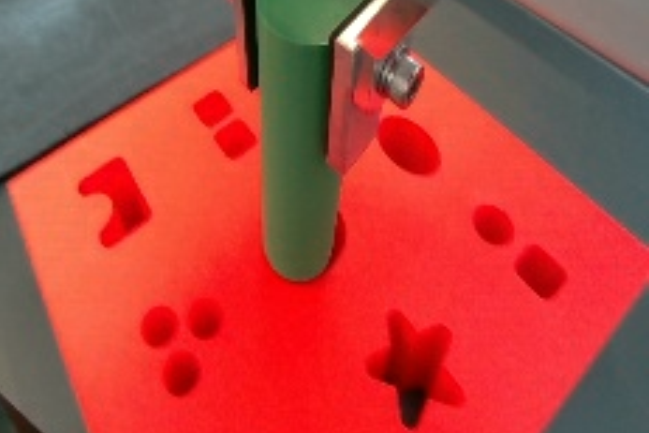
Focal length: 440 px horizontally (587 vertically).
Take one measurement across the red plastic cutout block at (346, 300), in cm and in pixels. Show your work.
Real span ≈ 25.4 cm
Edge pixels: (46, 300), (633, 300)
Span in the image = 633 - 46 = 587 px
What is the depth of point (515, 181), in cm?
21.7
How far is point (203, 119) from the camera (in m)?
0.259
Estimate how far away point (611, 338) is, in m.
0.226
